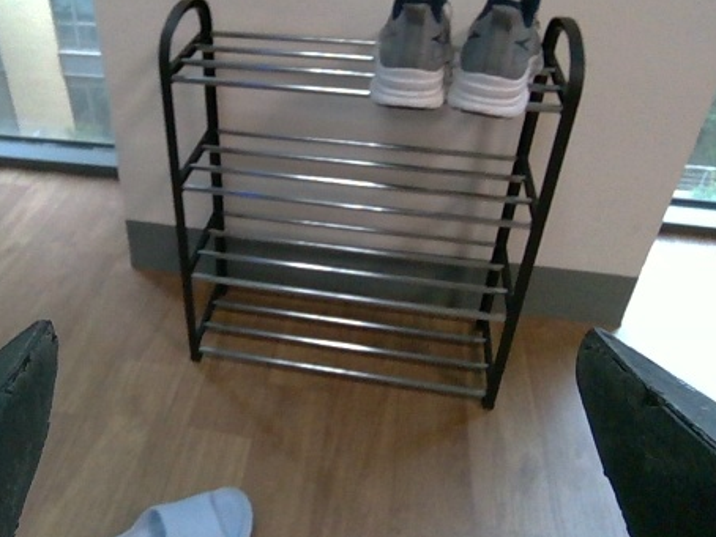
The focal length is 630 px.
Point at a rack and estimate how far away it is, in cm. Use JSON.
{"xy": [352, 259], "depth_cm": 108.0}
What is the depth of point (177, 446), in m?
0.904
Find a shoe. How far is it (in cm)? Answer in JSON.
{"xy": [415, 46], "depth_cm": 66.4}
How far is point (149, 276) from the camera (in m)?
1.221
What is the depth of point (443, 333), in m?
1.047
